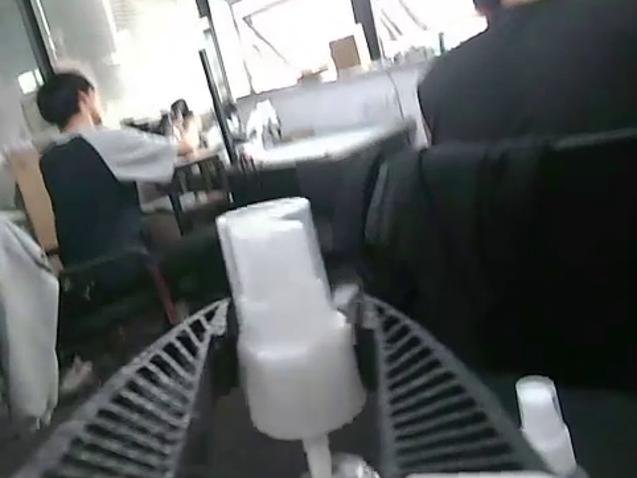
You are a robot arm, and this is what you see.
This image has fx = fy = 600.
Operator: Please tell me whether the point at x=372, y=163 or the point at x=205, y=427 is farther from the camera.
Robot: point at x=372, y=163
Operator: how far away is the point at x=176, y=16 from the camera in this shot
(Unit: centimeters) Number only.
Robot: 345.2
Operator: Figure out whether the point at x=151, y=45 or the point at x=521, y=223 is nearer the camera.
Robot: point at x=521, y=223
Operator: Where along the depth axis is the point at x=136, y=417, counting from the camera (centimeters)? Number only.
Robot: 9.5
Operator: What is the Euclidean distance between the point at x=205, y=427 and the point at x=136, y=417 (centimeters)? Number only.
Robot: 1.4
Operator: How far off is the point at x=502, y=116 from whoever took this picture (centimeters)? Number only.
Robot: 75.3
